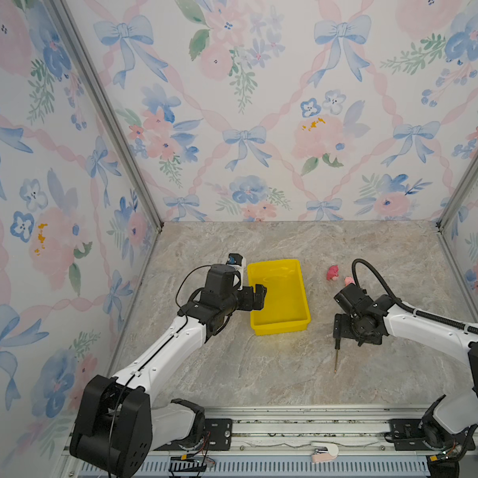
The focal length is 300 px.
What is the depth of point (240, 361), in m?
0.88
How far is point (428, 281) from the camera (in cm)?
105.3
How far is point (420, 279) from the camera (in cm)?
106.1
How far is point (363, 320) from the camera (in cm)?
65.5
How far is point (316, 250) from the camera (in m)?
1.14
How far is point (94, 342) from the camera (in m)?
0.84
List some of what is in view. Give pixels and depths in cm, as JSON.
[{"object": "white pink clip", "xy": [324, 451], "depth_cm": 71.7}, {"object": "dark pink small toy", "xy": [333, 273], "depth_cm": 103.0}]
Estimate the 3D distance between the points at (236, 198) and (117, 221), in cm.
42.4
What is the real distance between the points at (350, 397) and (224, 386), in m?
0.35
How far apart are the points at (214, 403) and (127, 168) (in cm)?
80.6
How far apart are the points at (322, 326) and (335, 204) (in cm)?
50.1
